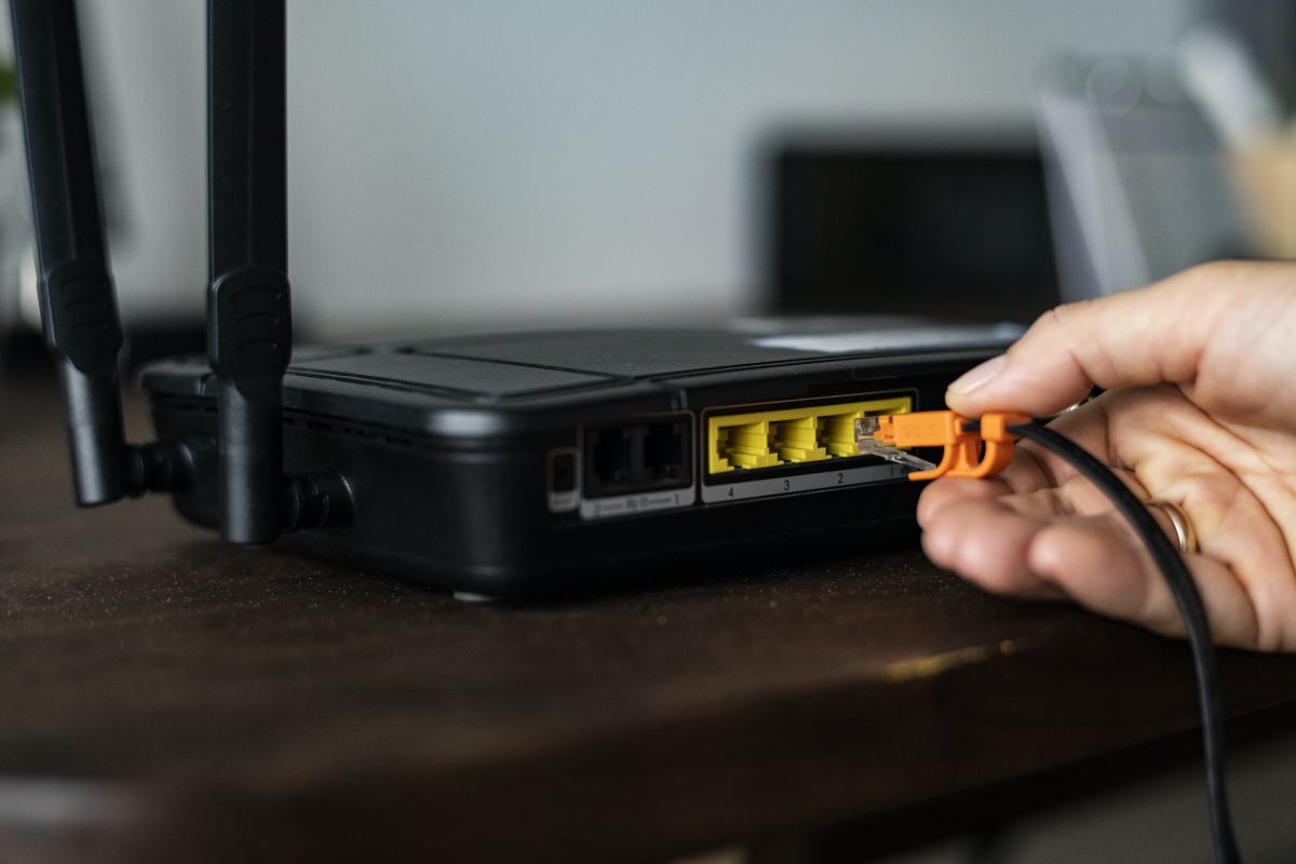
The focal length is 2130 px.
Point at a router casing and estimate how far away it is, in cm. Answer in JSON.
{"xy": [583, 443], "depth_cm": 47.0}
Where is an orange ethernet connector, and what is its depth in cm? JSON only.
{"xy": [946, 434], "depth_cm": 49.8}
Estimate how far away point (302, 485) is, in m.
0.498
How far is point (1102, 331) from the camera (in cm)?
49.3
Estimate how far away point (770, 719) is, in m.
0.410
